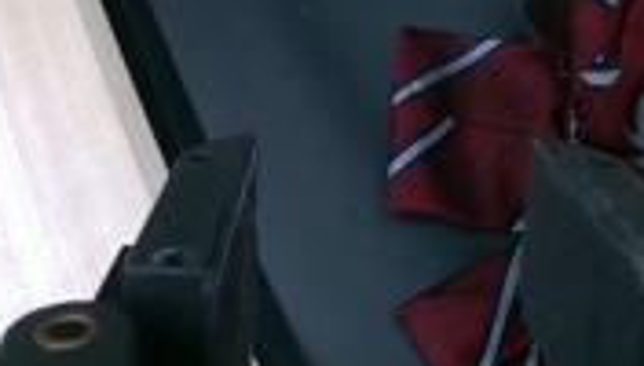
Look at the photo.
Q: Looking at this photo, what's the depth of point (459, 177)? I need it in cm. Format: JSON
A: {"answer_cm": 24.6}
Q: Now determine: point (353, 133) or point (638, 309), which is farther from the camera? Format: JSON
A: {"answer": "point (353, 133)"}
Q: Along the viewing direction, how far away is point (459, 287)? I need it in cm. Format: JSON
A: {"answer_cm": 23.8}
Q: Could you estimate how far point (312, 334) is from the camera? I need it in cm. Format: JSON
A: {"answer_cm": 23.9}
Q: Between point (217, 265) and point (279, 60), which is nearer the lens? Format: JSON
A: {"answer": "point (217, 265)"}
